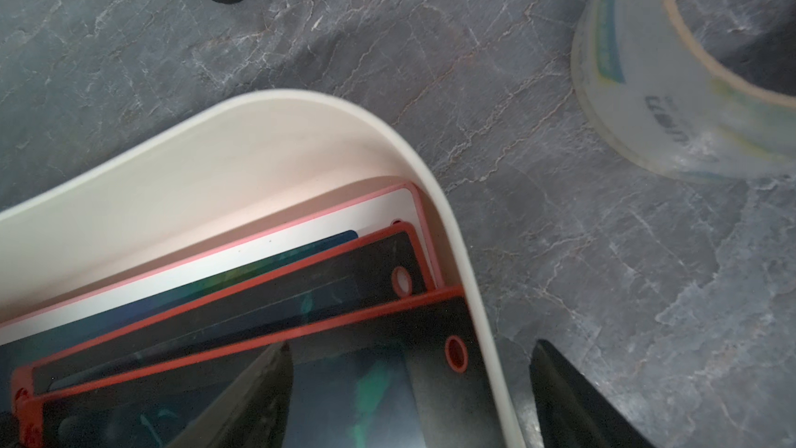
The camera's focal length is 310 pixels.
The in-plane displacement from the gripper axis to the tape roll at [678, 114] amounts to 77 mm right and 65 mm up.
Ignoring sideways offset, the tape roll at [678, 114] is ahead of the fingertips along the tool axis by 29 mm.
